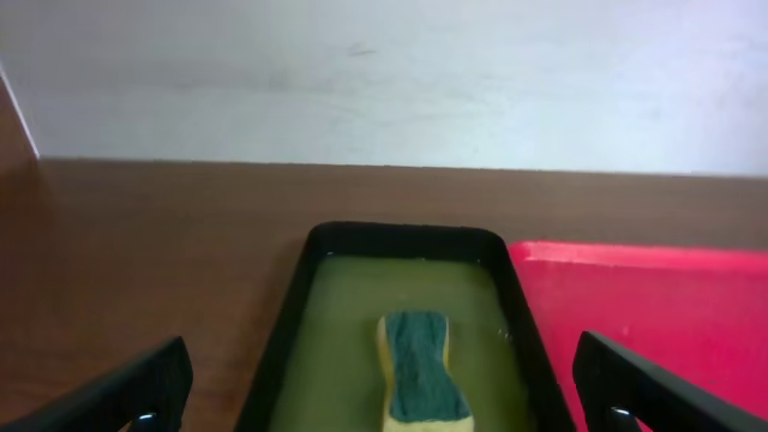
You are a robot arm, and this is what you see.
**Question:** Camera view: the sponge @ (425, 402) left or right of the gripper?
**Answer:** right

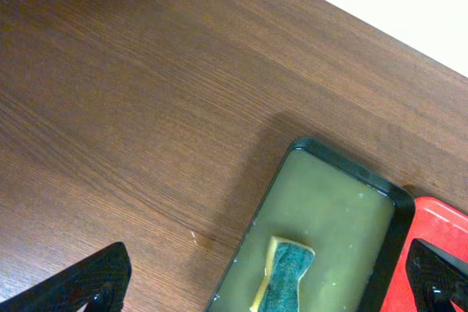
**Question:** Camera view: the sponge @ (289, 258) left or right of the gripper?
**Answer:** right

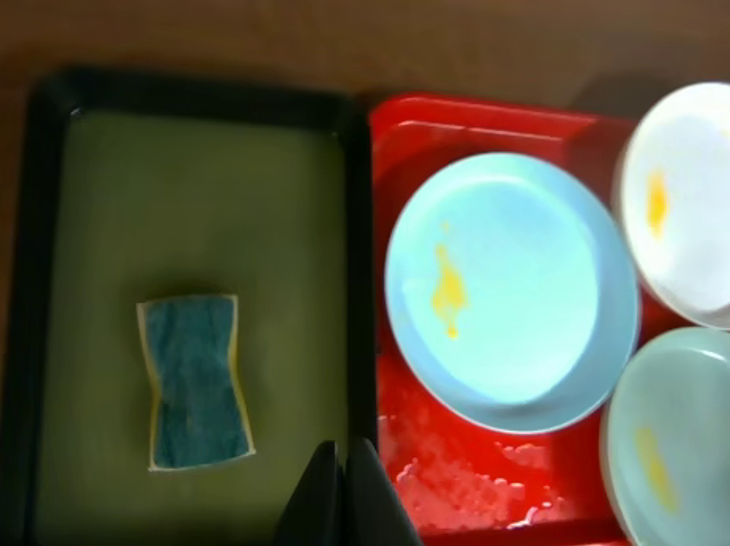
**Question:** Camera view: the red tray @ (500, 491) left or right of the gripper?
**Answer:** right

